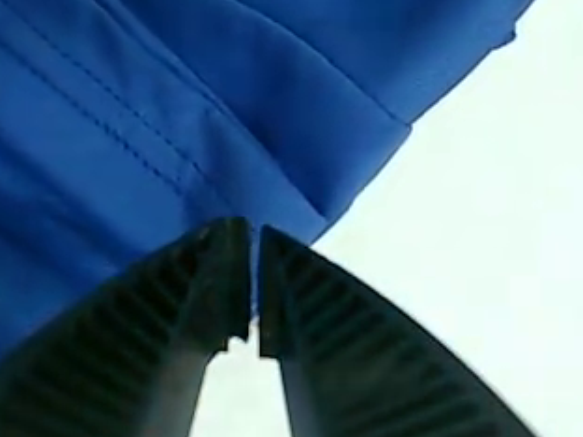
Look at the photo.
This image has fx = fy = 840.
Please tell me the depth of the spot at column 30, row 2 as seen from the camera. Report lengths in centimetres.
16.5

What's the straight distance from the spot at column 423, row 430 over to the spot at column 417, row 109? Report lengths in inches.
3.9

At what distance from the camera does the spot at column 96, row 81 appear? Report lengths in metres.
0.169

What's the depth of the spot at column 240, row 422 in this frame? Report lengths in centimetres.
19.8

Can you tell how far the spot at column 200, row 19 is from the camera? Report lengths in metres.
0.168

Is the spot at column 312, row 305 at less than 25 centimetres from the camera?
Yes.

